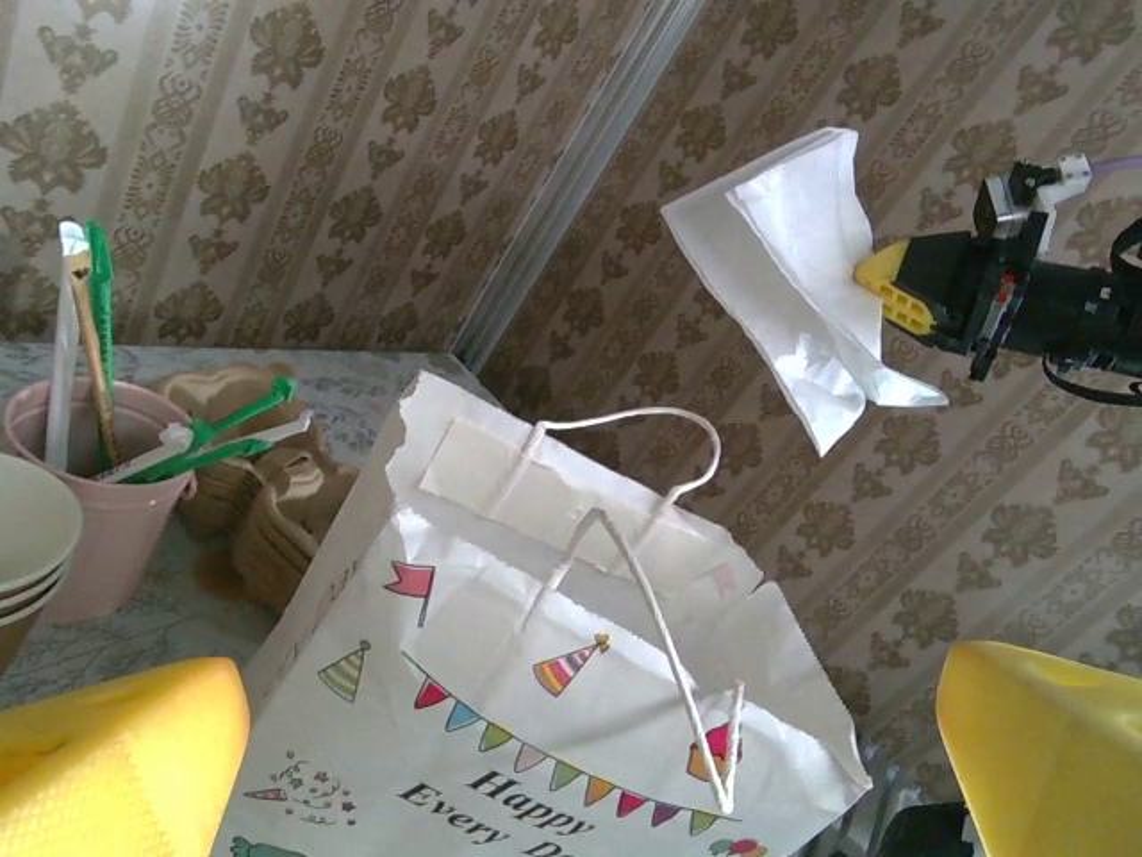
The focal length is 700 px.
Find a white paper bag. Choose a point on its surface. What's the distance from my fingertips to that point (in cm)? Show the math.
Where the fingertips would meet: at (590, 684), depth ≈ 9.4 cm
White paper bag: at (775, 236), depth ≈ 43.1 cm
Ahead = object depth − fingertip depth = 43.1 − 9.4 = 33.7 cm
Right of the fingertips ≈ 12.1 cm
Down from the fingertips ≈ -15.4 cm
Distance = √(ahead² + right² + down²) = √(33.7² + 12.1² + (-15.4)²) = 39.0 cm
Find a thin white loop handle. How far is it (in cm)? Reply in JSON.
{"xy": [719, 784], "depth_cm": 25.5}
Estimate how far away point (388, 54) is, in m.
0.65
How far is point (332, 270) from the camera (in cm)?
78.0
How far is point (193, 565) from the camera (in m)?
0.49
